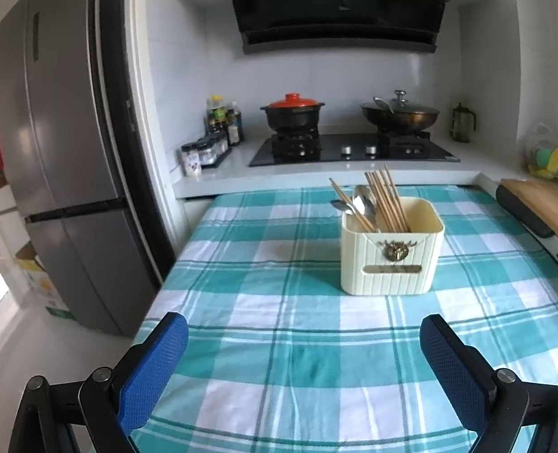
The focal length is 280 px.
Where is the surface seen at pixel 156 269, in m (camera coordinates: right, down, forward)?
(-0.478, 0.162, 0.998)

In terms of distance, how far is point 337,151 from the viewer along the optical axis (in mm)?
997

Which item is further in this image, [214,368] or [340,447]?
[214,368]

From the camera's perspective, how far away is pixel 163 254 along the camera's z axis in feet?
3.127

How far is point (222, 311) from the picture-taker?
1.486ft

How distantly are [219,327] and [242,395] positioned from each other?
13.2 cm

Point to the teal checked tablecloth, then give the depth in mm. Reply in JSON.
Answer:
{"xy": [304, 370], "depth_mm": 337}

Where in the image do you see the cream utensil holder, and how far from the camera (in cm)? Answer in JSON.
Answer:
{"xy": [391, 253], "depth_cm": 38.9}

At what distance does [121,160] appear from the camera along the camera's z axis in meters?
0.778

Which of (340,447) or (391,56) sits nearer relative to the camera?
(340,447)

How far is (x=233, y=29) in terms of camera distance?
3.552 feet

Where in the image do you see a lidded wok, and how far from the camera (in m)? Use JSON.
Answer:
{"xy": [399, 112], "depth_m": 0.855}

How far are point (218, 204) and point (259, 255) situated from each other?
313 millimetres

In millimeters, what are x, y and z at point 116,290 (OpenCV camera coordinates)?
(-754, 282, 1094)

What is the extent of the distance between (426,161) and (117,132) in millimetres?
1021

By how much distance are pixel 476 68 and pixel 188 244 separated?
1.386m

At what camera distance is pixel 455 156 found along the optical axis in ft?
2.924

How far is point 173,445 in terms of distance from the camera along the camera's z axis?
247 mm

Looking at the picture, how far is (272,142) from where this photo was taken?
104.5 cm

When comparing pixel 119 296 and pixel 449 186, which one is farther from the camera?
pixel 119 296

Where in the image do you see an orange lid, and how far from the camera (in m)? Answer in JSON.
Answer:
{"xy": [293, 102], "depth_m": 0.977}
